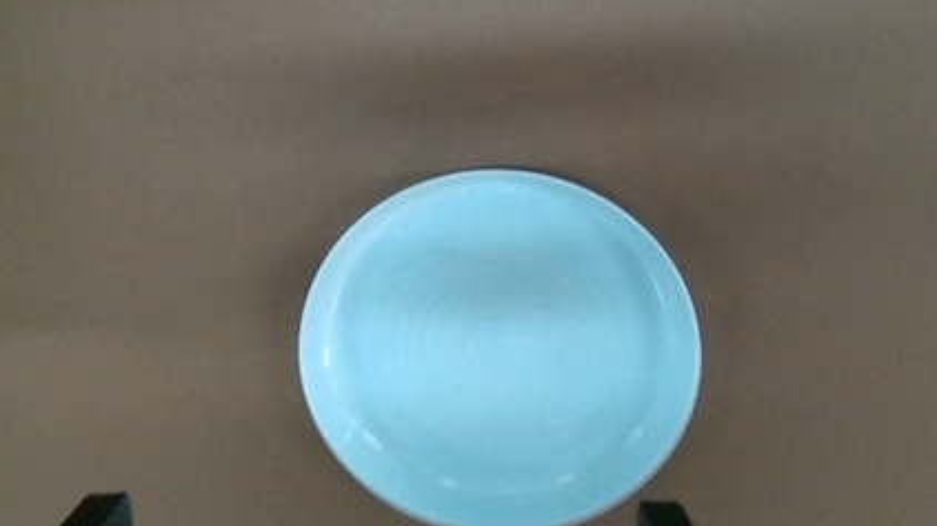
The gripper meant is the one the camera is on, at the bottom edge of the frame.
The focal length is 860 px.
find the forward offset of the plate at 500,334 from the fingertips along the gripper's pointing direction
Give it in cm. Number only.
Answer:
24.3
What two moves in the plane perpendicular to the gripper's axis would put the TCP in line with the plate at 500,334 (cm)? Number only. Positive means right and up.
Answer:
[+3.7, -2.8]
